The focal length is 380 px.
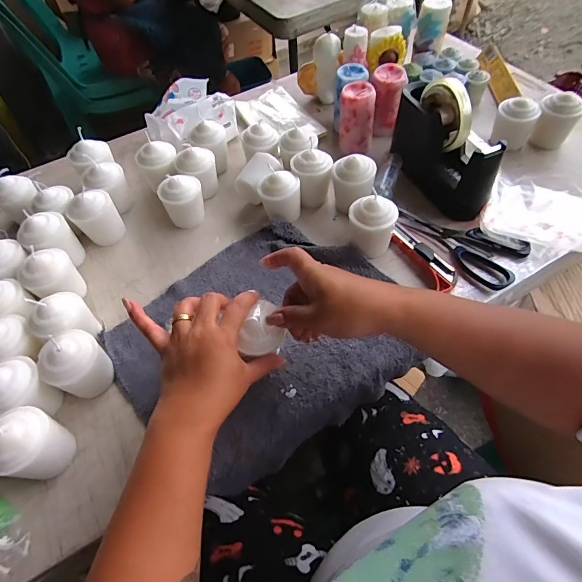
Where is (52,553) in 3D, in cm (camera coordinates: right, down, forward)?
(-21.2, 23.4, 34.0)

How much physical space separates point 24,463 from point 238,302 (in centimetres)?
22.6

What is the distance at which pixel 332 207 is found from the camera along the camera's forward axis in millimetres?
563

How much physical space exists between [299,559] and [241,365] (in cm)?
28.0

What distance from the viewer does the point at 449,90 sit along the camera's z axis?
0.469m

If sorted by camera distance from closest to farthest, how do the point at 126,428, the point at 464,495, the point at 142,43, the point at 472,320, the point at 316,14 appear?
the point at 464,495 < the point at 472,320 < the point at 126,428 < the point at 316,14 < the point at 142,43

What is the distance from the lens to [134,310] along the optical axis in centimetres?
35.7

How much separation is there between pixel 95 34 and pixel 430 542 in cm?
160.8

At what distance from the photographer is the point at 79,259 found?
519mm

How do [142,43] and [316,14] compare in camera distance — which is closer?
[316,14]

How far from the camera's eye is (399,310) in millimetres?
307

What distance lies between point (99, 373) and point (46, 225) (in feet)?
0.694

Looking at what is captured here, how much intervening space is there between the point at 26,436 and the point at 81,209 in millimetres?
285

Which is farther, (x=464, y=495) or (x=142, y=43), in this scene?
(x=142, y=43)

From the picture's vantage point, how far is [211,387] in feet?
1.052

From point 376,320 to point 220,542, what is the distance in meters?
0.371

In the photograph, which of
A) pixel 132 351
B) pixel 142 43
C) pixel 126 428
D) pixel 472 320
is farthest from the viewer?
pixel 142 43

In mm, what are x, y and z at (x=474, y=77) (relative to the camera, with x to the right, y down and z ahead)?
(308, -359, 643)

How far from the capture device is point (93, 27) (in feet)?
4.081

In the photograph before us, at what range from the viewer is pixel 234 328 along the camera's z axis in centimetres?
34.3

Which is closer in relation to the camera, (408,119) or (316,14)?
(408,119)

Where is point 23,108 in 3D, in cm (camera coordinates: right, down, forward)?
(-119.9, -81.7, 171.0)

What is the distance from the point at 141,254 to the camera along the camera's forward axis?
53.1 cm
